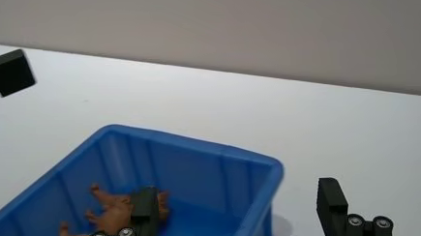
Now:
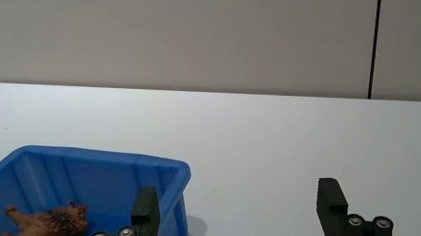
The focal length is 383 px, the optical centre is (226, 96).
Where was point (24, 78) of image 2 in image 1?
[104, 54]
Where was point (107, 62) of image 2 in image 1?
[187, 42]
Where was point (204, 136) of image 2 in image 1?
[287, 129]
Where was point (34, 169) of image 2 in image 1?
[118, 150]
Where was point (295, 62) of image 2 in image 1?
[391, 55]
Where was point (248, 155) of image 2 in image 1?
[335, 153]
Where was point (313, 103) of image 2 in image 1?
[408, 102]
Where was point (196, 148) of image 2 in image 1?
[279, 140]
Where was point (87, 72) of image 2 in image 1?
[166, 51]
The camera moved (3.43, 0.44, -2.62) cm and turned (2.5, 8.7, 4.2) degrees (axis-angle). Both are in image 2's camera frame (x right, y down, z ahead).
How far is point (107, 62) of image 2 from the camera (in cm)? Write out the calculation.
In image 1: (187, 42)
Lens distortion: small
Corrected for the turn = (187, 42) rotated by (-2.5, -8.7, -4.2) degrees = (124, 63)
Disparity in x = 124 - 107 = 17 px
Pixels from centre = 124 - 226 = -102 px
Depth = (focal length * move right - pixels from centre * move ahead) / disparity = (383 * 3.43 - (-102) * (-2.62)) / 17 = (1313.69 - 267.24) / 17 = 1046.45 / 17 = 61.6 cm
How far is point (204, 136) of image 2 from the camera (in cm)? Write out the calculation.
In image 1: (287, 129)
Lens distortion: small
Corrected for the turn = (287, 129) rotated by (-2.5, -8.7, -4.2) degrees = (231, 143)
Disparity in x = 231 - 204 = 27 px
Pixels from centre = 231 - 226 = 5 px
Depth = (focal length * move right - pixels from centre * move ahead) / disparity = (383 * 3.43 - 5 * (-2.62)) / 27 = (1313.69 - (-13.1)) / 27 = 1326.79 / 27 = 49.1 cm
